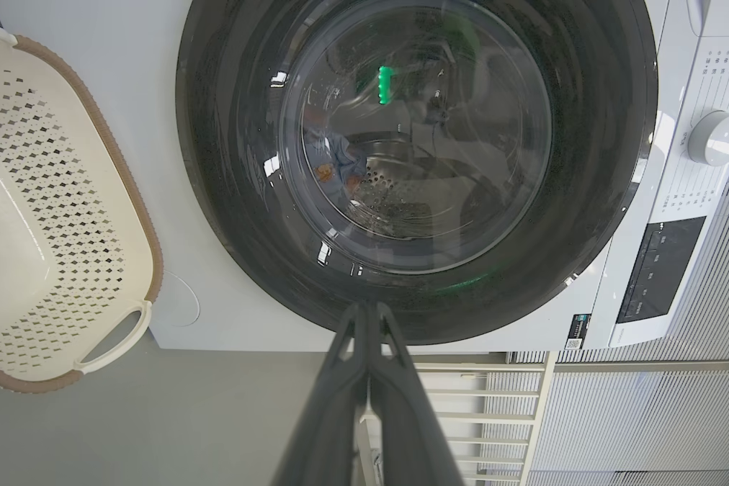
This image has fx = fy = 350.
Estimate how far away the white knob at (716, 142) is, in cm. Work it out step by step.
Actual size ≈ 4.9 cm
Opposite edges: (711, 165), (725, 112)
Apparent size = √((725 - 711)² + (165 - 112)²) = 55 px
Distance = focal length × actual size / apparent size = 350 × 4.9 / 55 = 31.2 cm
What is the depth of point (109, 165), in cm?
38.5
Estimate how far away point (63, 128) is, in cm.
35.6
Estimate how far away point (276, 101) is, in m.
0.370
